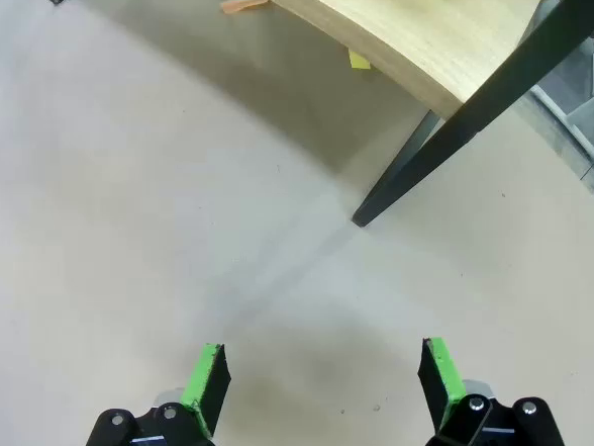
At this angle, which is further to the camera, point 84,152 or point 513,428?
point 84,152

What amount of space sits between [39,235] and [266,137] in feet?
0.653

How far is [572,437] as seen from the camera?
24.7 cm

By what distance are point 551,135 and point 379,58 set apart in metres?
1.713

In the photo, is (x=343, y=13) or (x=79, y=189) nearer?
(x=343, y=13)

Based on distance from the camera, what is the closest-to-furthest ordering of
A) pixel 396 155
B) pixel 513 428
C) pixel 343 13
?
1. pixel 513 428
2. pixel 343 13
3. pixel 396 155

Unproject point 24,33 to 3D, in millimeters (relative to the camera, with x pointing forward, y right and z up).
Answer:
(277, -295, 209)

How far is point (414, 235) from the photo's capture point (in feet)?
0.889

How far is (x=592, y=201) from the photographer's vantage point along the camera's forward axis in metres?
0.303

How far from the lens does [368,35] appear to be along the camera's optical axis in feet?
0.385

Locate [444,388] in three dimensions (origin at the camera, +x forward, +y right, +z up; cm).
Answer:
(9.8, 4.6, -5.1)

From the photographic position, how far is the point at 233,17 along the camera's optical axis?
299mm

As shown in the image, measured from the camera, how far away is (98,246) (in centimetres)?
24.5

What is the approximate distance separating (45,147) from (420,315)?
13.25 inches

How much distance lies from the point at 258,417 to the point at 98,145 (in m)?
0.242

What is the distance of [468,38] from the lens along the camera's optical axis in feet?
0.395

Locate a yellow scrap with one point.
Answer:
[360, 61]

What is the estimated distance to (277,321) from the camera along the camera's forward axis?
24.8 centimetres
